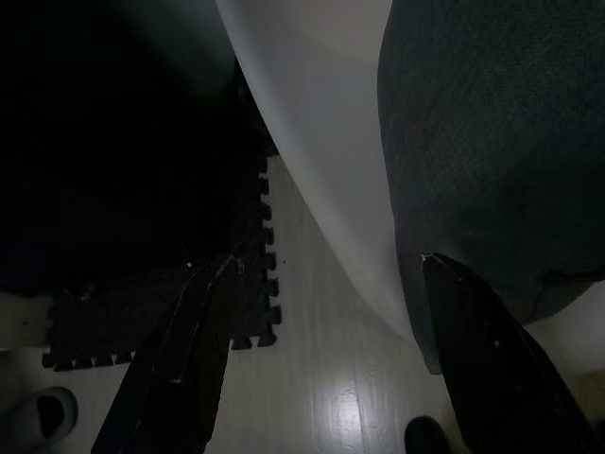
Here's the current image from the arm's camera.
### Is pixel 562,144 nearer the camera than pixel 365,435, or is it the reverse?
pixel 562,144

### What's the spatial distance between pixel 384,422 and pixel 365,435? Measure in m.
0.038

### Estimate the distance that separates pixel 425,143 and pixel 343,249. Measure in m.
0.115

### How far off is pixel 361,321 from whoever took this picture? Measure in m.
0.656

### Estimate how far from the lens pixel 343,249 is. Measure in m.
0.277

